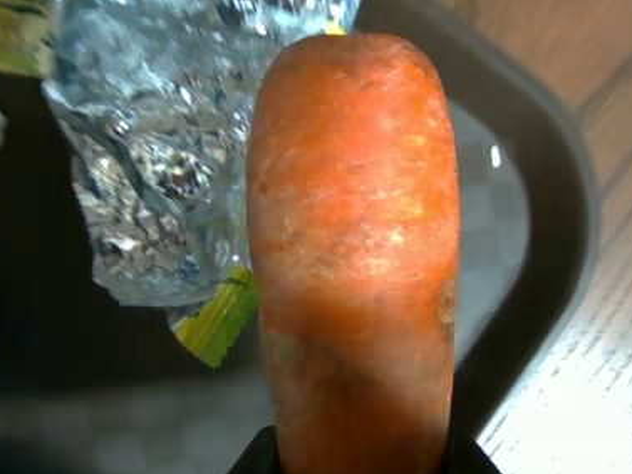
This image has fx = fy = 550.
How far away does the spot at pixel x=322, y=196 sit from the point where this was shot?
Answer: 67mm
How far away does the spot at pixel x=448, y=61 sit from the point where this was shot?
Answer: 146mm
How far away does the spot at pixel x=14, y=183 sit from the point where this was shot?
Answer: 155mm
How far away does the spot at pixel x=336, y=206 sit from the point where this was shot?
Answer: 67mm
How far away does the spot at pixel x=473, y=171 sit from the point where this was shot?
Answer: 155mm
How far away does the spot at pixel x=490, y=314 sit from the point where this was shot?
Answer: 157mm
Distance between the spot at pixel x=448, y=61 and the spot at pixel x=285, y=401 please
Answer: 108mm
